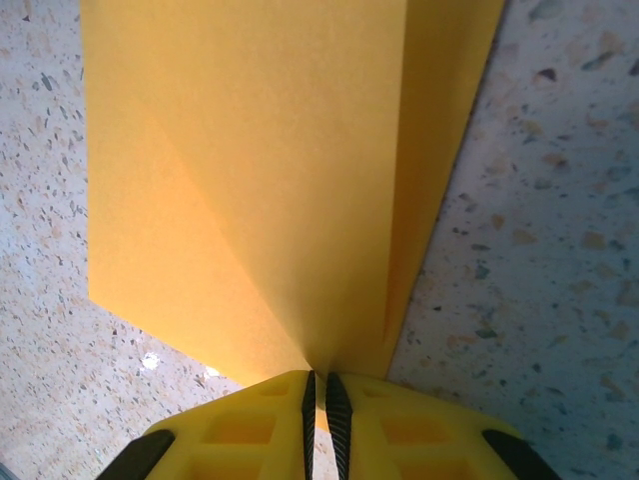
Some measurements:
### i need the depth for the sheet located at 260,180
roughly 8.1 centimetres

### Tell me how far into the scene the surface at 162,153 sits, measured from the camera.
roughly 9.3 centimetres

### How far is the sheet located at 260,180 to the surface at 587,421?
roughly 7.4 centimetres

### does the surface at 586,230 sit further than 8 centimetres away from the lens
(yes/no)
no

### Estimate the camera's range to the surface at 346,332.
roughly 8.3 centimetres

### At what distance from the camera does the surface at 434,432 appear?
roughly 6.7 centimetres

